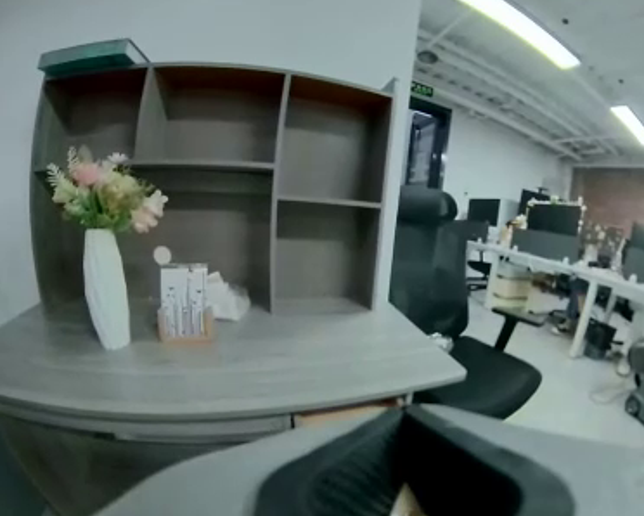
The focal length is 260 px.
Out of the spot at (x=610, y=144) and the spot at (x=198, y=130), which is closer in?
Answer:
the spot at (x=198, y=130)
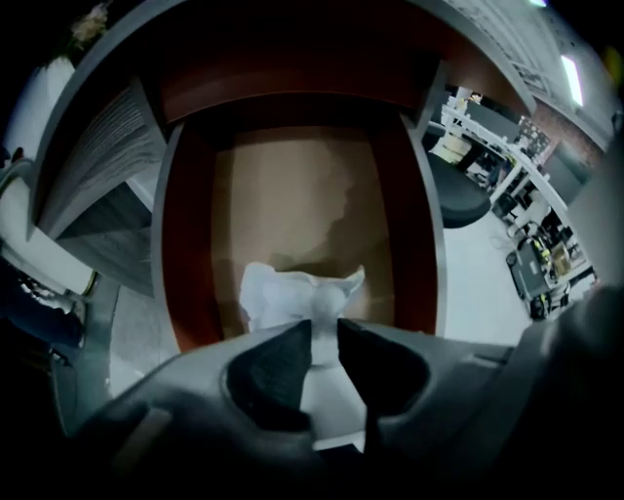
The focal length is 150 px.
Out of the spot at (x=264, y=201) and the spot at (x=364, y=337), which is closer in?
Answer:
the spot at (x=364, y=337)
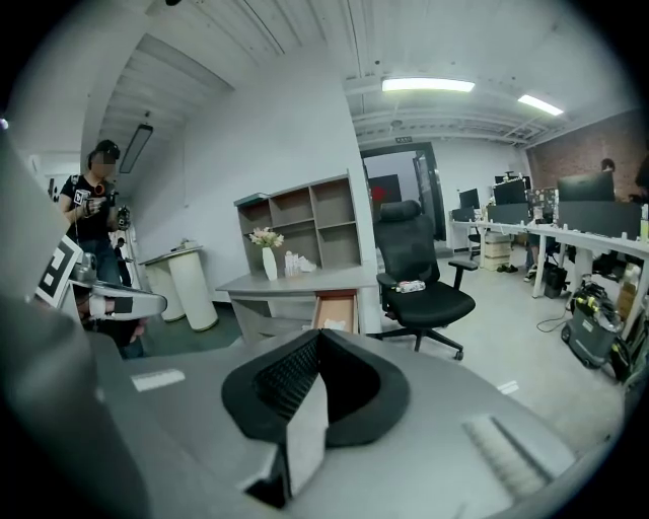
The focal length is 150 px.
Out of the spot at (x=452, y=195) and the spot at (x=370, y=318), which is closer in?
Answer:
the spot at (x=370, y=318)
